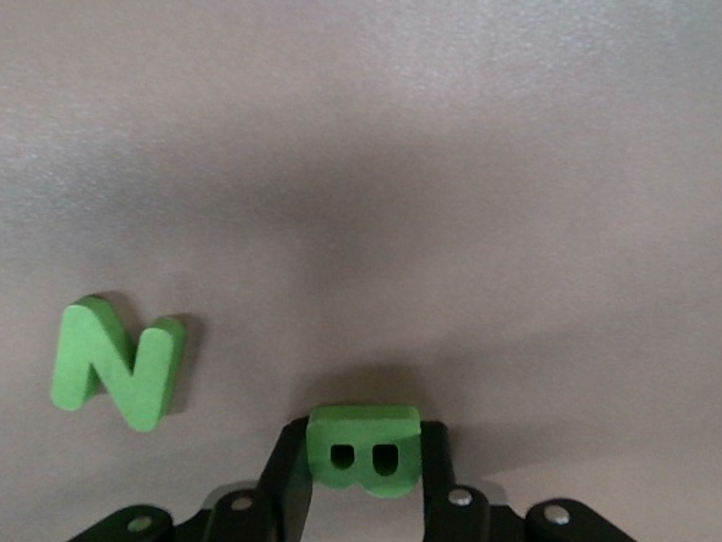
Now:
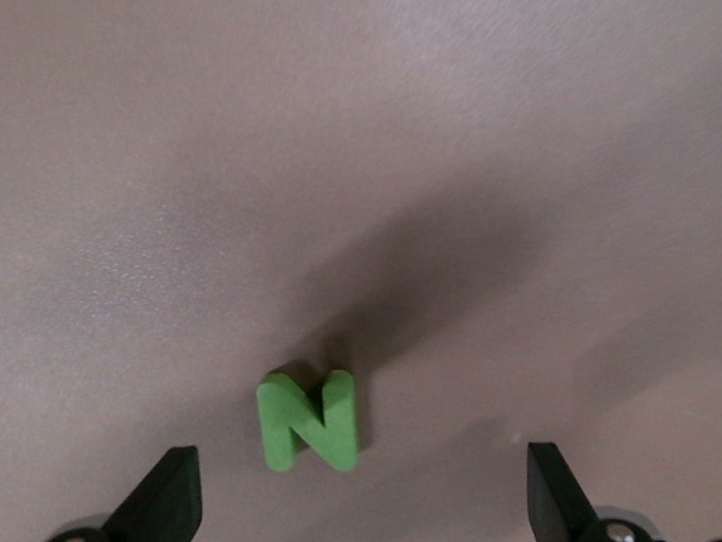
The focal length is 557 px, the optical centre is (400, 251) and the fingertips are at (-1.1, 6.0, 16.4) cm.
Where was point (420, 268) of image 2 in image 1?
[300, 236]
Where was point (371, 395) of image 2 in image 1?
[200, 357]
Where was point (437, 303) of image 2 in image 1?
[312, 272]
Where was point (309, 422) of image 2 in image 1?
[114, 365]
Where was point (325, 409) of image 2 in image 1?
[139, 356]
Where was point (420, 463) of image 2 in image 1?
[229, 447]
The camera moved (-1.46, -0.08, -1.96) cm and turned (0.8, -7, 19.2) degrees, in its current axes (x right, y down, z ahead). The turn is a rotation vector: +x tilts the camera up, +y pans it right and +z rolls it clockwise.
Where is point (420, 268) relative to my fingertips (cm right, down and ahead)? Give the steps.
Match in image 1: (300, 236)
Lens distortion: small
Without the rotation = (300, 236) rotated by (-0.8, 7, -19.2) degrees = (370, 266)
Shift in x = 370 − 420 = -50 px
Pixels from centre = 370 − 400 = -30 px
Depth = (focal length × move right − pixels from centre × move ahead) / shift = (557 × (-1.46) − (-30) × (-1.96)) / (-50) = (-813.22 − 58.8) / (-50) = -872.02 / (-50) = 17.4 cm
Right of the camera = (x − centre x) × depth / focal length = (420 − 400) × 17.4 / 557 = 0.6 cm
Down from the camera = (y − centre y) × depth / focal length = (268 − 251) × 17.4 / 557 = 0.5 cm
From the fingertips = (right, down, depth) − fingertips = (0.6, 0.5, 17.4) − (-1.1, 6.0, 16.4) = (1.7, -5.5, 1.0) cm
Between the fingers? no
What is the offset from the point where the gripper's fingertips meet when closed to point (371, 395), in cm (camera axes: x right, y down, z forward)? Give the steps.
Match in image 1: (200, 357)
Lens distortion: small
Without the rotation = (200, 357) rotated by (-0.8, 7, -19.2) degrees = (317, 409)
Shift in x = 317 − 371 = -54 px
Pixels from centre = 317 − 400 = -83 px
Depth = (focal length × move right − pixels from centre × move ahead) / shift = (557 × (-1.46) − (-83) × (-1.96)) / (-54) = (-813.22 − 162.68) / (-54) = -975.9 / (-54) = 18.1 cm
Right of the camera = (x − centre x) × depth / focal length = (371 − 400) × 18.1 / 557 = -0.9 cm
Down from the camera = (y − centre y) × depth / focal length = (395 − 251) × 18.1 / 557 = 4.7 cm
From the fingertips = (right, down, depth) − fingertips = (-0.9, 4.7, 18.1) − (-1.1, 6.0, 16.4) = (0.2, -1.3, 1.7) cm
Between the fingers? no
